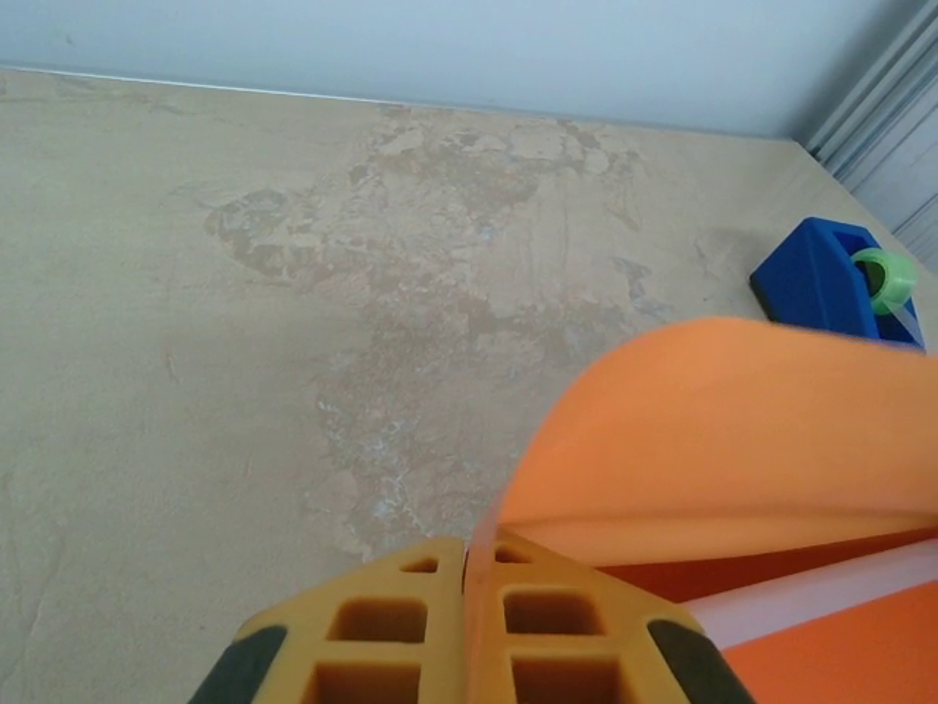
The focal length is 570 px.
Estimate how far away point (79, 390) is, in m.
0.247
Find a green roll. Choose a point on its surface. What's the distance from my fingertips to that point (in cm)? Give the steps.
Where the fingertips would meet: at (468, 556), depth ≈ 9.4 cm
Green roll: at (890, 275), depth ≈ 37.0 cm
Forward = object depth - fingertip depth = 37.0 - 9.4 = 27.6 cm
Right of the fingertips ≈ 27.9 cm
Down from the fingertips ≈ -8.2 cm
Straight-line distance = sqrt(forward^2 + right^2 + down^2) = sqrt(27.6^2 + 27.9^2 + (-8.2)^2) = 40.1 cm
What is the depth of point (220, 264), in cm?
31.3
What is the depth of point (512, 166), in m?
0.461
